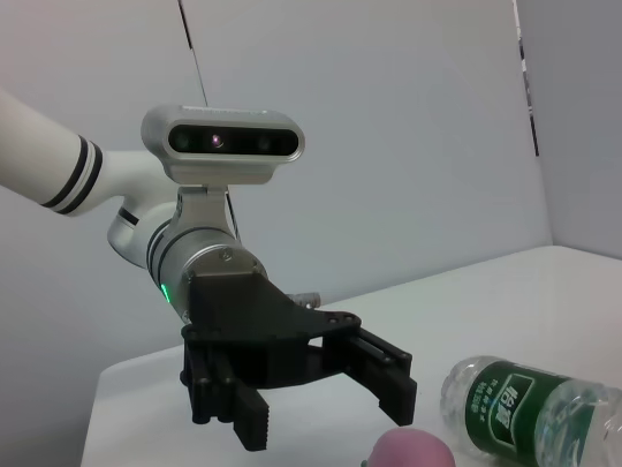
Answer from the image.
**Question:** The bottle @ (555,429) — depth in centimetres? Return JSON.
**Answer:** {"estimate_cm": 38.1}

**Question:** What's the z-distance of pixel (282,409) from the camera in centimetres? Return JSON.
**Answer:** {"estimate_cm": 59.3}

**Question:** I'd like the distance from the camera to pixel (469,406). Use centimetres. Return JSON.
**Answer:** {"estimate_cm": 43.3}

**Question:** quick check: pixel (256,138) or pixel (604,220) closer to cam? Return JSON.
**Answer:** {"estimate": "pixel (256,138)"}

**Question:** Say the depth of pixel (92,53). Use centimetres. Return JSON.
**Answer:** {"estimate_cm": 78.8}

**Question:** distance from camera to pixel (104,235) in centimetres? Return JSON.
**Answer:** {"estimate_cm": 82.0}

